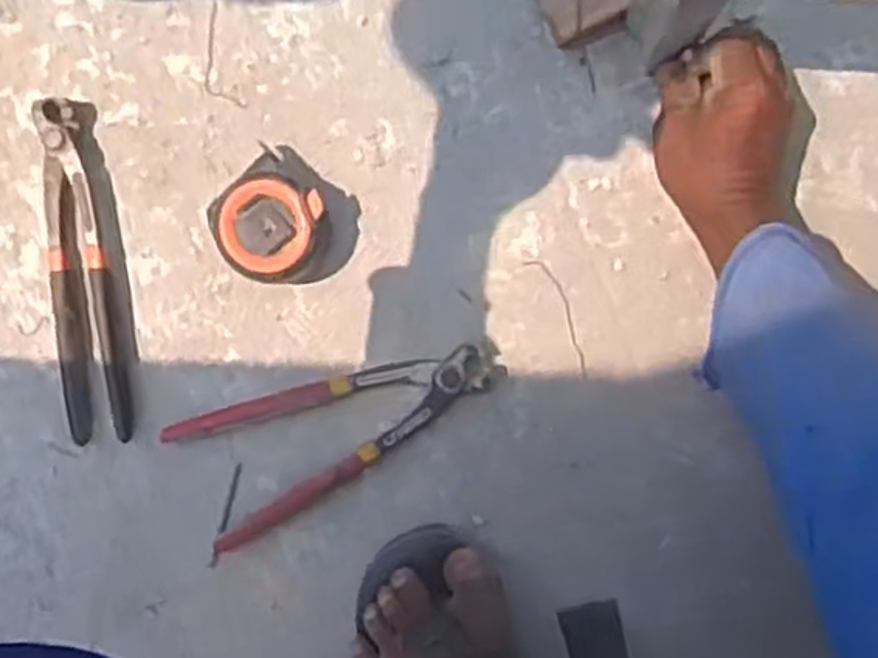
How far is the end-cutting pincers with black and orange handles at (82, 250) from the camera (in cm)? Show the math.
Opposite edges: (46, 99), (89, 441)
True size across the view ≈ 22.7 cm
Apparent size = √((89 - 46)² + (441 - 99)²) = 345 px
Focal length ≈ 970 px
Depth = focal length × true size / apparent size = 970 × 22.7 / 345 = 63.8 cm
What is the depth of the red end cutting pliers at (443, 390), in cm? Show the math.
Opposite edges: (212, 543), (504, 370)
True size across the view ≈ 22.0 cm
Apparent size = √((504 - 212)² + (543 - 370)²) = 339 px
Depth = focal length × true size / apparent size = 970 × 22.0 / 339 = 62.9 cm
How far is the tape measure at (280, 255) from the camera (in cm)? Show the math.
Opposite edges: (209, 219), (326, 219)
True size across the view ≈ 7.4 cm
Apparent size = 326 - 209 = 117 px
Depth = focal length × true size / apparent size = 970 × 7.4 / 117 = 61.4 cm
